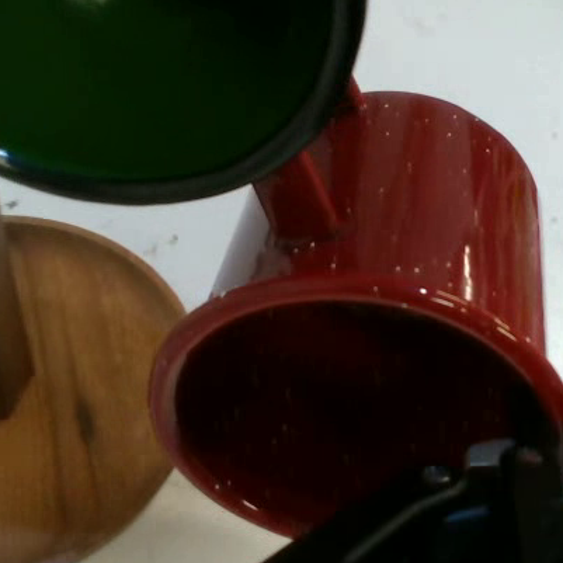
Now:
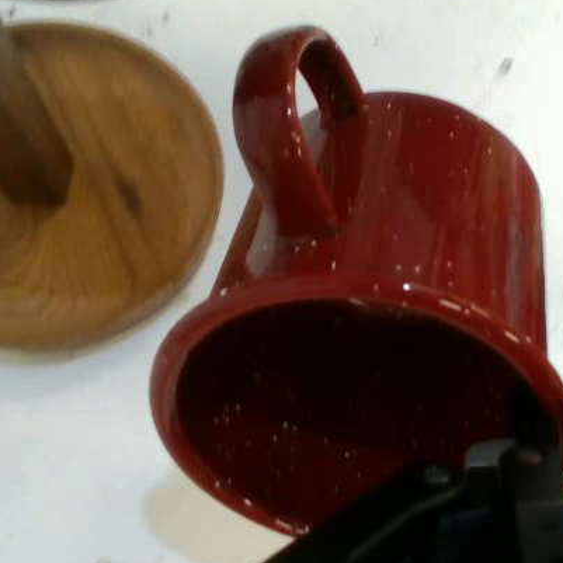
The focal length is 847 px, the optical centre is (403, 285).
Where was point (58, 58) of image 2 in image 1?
[49, 260]
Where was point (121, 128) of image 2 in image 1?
[97, 344]
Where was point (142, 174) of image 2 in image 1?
[106, 398]
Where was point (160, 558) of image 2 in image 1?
out of view
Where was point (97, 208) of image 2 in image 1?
[45, 428]
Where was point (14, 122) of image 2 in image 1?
out of view
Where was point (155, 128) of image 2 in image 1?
[133, 350]
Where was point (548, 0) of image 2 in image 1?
[562, 290]
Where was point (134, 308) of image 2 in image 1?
[55, 555]
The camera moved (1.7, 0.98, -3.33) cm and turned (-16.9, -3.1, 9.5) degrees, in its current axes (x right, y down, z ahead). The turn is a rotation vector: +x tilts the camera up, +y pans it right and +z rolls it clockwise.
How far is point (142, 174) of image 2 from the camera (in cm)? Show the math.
In image 1: (106, 398)
Lens distortion: small
With the camera's turn undone = (106, 398) rotated by (16.9, 3.1, -9.5) degrees = (159, 191)
Disparity in x = 159 - 142 = 17 px
Pixels from centre = 159 - 403 = -244 px
Depth = (focal length · move right - pixels from centre · move ahead) / disparity = (847 · 1.7 - (-244) · (-3.33)) / 17 = (1439.9 - 812.52) / 17 = 627.38 / 17 = 36.9 cm
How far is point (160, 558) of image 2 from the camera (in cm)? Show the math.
In image 1: out of view, so can't triangulate
Depth by eye ≈ 31.9 cm
